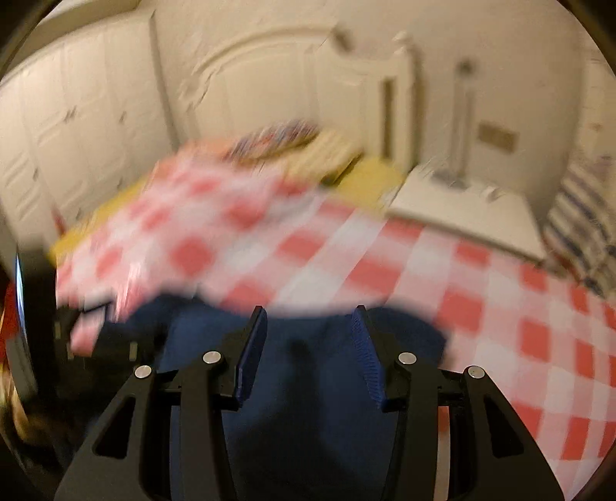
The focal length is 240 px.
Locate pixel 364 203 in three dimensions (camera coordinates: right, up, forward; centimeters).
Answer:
(16.7, 15.6, 69.0)

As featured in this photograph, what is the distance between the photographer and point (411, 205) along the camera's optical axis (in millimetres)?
641

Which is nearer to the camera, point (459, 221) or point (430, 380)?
point (430, 380)

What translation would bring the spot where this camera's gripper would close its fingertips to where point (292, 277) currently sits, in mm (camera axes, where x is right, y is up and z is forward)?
(-21, 10, 155)

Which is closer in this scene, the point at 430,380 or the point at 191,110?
the point at 430,380

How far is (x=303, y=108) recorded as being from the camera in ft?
3.079

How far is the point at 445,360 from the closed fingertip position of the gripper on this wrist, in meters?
0.153

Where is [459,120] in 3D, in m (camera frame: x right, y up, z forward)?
(0.562, 0.503, 0.645)

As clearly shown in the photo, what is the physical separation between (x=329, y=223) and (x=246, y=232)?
0.412 feet

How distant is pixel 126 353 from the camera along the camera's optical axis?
5.20 inches

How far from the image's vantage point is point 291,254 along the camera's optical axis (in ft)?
1.029

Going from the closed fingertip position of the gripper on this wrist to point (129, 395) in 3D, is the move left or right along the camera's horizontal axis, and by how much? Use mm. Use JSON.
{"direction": "left", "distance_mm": 59}

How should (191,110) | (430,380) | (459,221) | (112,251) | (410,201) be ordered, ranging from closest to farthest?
(430,380)
(112,251)
(459,221)
(410,201)
(191,110)

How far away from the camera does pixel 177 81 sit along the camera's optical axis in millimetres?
1230

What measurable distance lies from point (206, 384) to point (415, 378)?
0.221 ft

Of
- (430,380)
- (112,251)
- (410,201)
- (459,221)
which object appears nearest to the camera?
(430,380)

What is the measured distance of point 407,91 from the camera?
2.117 ft

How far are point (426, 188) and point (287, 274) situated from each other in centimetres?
63.9

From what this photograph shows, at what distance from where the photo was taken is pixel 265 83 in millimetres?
928

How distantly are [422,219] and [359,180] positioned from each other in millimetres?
279

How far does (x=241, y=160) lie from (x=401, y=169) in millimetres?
609

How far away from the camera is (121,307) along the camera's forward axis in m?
0.233

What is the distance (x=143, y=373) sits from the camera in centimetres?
6.1

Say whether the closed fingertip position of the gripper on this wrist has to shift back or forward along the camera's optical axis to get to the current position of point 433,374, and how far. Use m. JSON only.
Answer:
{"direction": "back", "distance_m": 0.064}

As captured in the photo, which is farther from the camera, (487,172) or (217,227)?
(487,172)

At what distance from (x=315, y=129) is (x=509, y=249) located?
82.0 cm

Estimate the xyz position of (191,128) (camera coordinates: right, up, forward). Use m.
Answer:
(-0.868, 0.934, 1.415)
